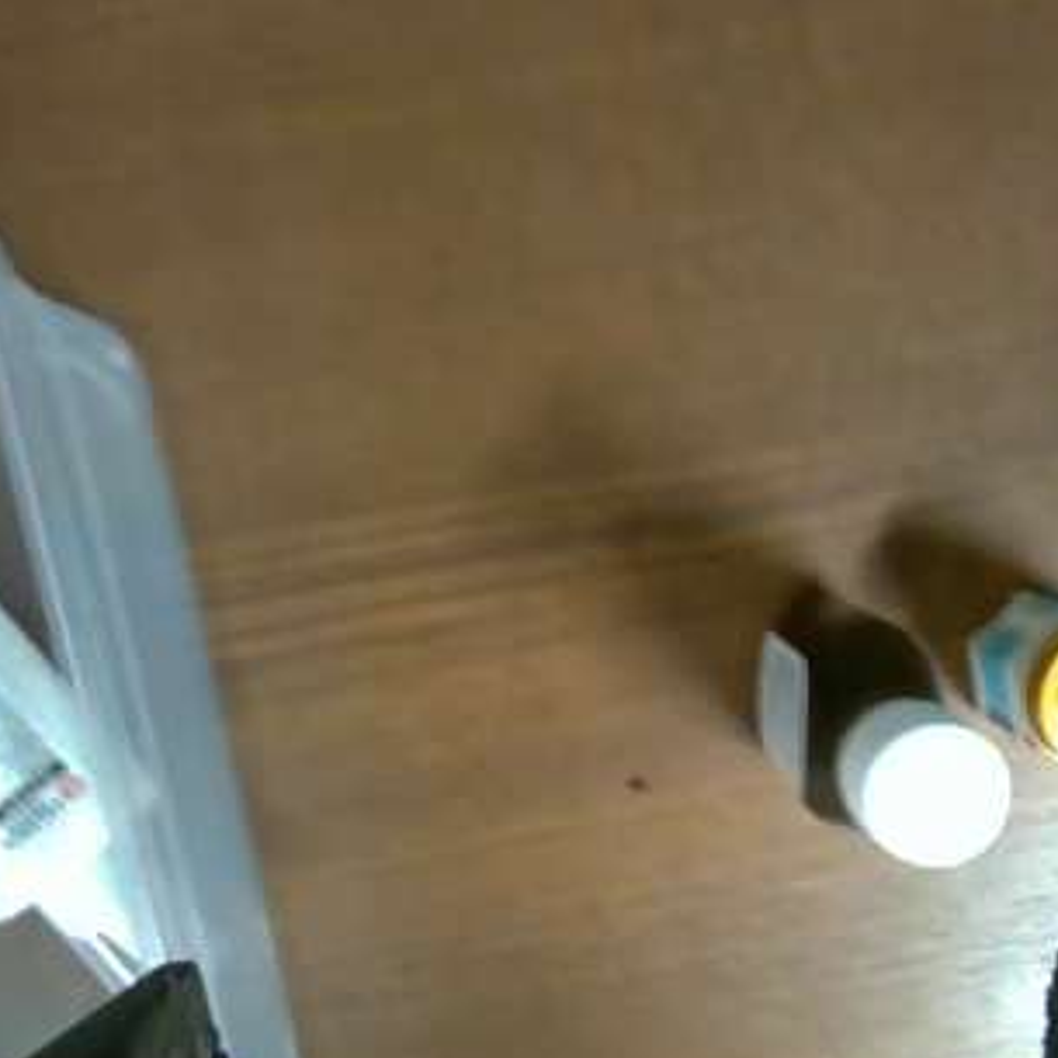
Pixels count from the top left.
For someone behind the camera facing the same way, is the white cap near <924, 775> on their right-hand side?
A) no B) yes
B
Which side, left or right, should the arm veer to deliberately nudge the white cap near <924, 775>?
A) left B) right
B
